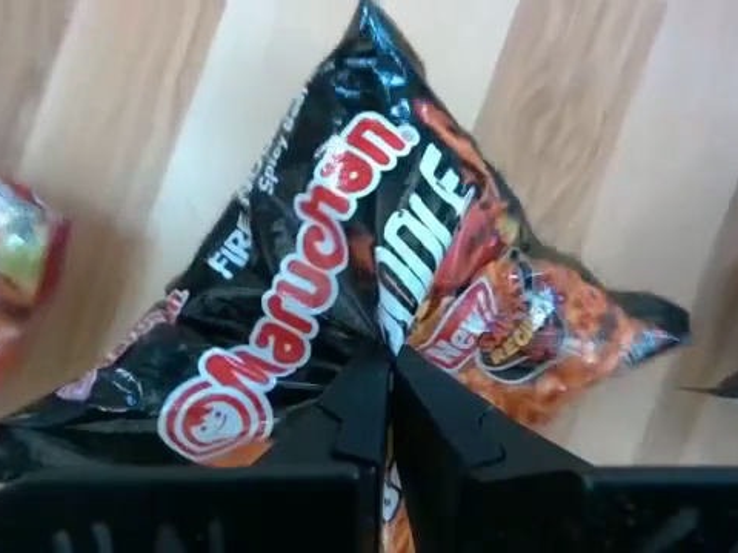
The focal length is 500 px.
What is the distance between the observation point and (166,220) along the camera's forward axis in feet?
0.50

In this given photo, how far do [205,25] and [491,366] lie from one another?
0.13m

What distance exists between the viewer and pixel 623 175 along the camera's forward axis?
16.9cm

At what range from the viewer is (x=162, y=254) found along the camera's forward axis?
0.15 meters

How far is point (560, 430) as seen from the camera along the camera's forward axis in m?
0.17

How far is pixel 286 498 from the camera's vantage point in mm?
35

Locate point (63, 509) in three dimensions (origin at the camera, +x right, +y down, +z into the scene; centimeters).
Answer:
(-2.2, 1.7, 3.4)

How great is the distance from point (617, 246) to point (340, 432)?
13.8cm

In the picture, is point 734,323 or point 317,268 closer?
point 317,268

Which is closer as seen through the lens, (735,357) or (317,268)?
(317,268)

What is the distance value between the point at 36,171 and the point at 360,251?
113 millimetres

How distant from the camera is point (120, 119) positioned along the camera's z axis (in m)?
0.15

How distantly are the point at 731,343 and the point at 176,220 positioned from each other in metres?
0.19

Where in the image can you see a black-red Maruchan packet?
(303,263)

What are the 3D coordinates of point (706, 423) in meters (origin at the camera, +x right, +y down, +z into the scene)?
(0.115, 0.050, 0.175)

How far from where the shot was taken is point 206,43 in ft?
0.50

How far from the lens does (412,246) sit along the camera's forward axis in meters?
0.11

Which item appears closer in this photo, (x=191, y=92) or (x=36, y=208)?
(x=36, y=208)
